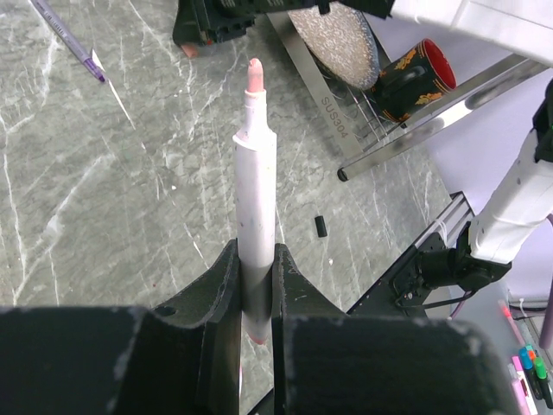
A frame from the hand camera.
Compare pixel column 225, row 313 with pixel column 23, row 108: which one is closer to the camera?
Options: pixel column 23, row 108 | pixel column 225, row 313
pixel column 225, row 313
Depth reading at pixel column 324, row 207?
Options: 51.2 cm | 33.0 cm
51.2 cm
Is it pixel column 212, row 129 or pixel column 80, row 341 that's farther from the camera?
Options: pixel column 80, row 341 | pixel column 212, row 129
pixel column 212, row 129
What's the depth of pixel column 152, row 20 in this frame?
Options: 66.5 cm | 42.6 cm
42.6 cm
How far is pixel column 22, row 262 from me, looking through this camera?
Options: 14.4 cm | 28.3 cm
28.3 cm
